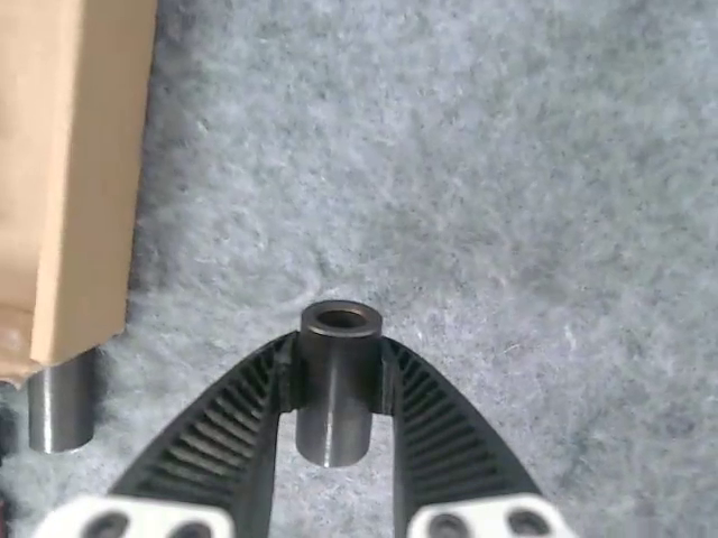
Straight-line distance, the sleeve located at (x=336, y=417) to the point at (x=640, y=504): 11.5 cm.
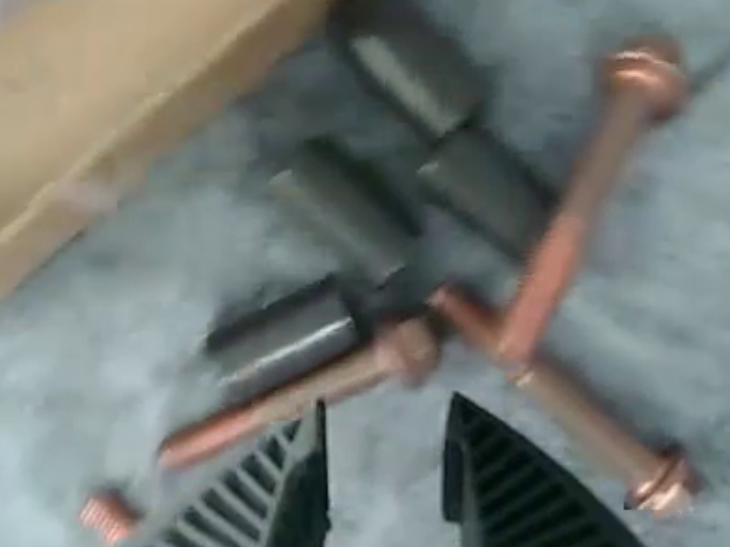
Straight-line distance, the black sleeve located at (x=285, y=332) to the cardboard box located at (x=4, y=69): 9.1 cm.
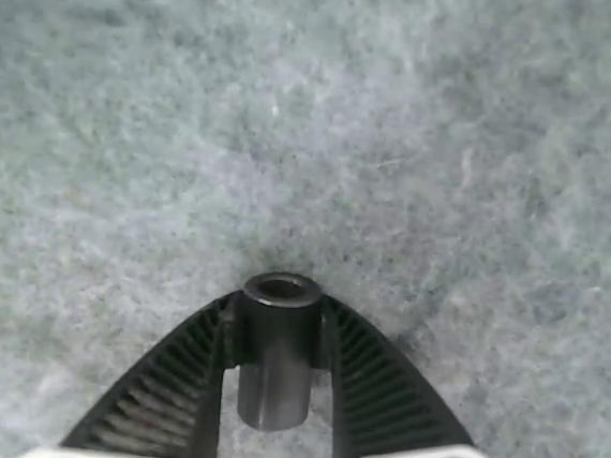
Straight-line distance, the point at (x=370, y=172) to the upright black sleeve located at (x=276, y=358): 4.9 cm.
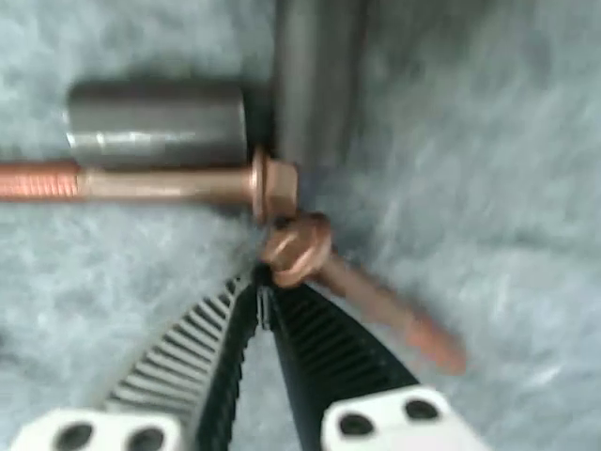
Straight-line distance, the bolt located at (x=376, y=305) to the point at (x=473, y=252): 3.2 cm.
